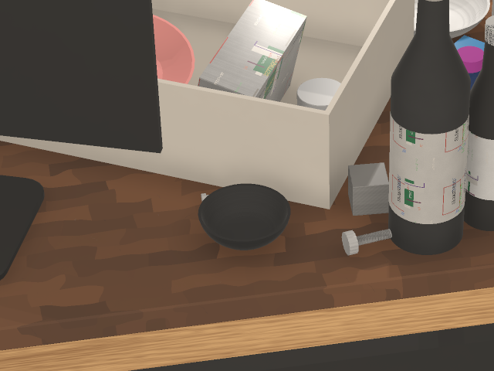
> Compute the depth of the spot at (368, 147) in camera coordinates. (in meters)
2.01 metres
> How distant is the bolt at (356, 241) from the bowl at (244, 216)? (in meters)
0.13 metres
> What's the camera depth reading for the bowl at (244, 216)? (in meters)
1.91 metres
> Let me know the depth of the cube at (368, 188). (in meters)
1.89 metres
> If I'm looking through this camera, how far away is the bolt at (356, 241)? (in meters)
1.85 metres
